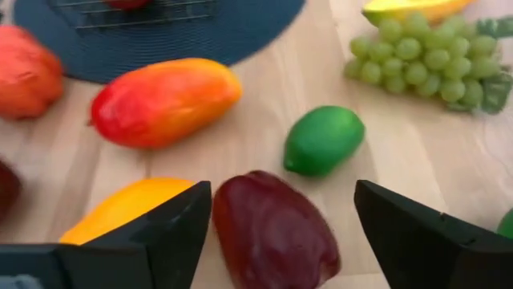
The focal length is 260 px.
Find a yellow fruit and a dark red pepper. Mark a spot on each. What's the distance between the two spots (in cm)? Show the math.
Yellow fruit: pixel (139, 197), depth ≈ 15.7 cm
Dark red pepper: pixel (276, 239), depth ≈ 13.3 cm
Difference across the image ≈ 8.3 cm
Depth difference = 15.7 − 13.3 = 2.4 cm
Total distance = √(difference across the image² + depth difference²) = √(8.3² + 2.4²) = 8.6 cm
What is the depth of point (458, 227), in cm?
6.5
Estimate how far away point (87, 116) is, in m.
0.24
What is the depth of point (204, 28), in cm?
29.4
